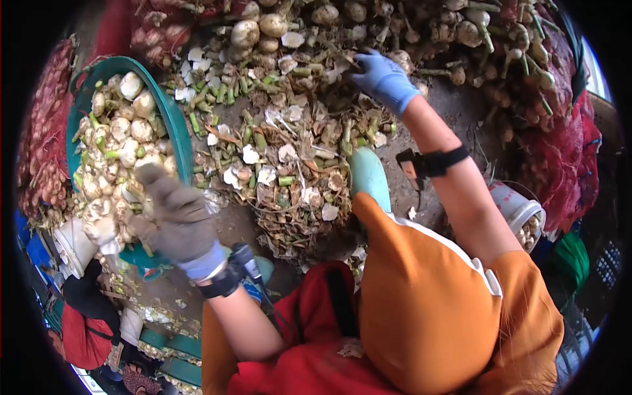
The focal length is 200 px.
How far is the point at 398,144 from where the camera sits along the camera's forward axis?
0.452 meters

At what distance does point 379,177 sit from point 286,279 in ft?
1.458

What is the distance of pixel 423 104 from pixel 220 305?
0.433 meters

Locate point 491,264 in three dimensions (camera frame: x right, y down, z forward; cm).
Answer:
(18.2, 6.9, 15.0)

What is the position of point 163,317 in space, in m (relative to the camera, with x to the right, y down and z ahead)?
(-0.948, 0.707, 0.764)

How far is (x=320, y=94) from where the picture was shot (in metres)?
0.371

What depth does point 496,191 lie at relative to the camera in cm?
39.7

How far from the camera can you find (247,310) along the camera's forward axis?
256mm

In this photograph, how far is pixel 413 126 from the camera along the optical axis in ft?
0.851

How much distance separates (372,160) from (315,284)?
29.6cm

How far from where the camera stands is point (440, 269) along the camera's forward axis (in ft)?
0.482

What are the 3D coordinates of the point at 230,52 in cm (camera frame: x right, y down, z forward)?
(-18.2, -29.2, 29.0)

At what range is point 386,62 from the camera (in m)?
0.263

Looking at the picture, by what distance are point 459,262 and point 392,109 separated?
0.754 ft

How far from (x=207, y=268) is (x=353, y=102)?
1.322 feet

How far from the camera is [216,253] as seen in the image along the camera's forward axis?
0.251 metres

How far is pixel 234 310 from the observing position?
0.821ft
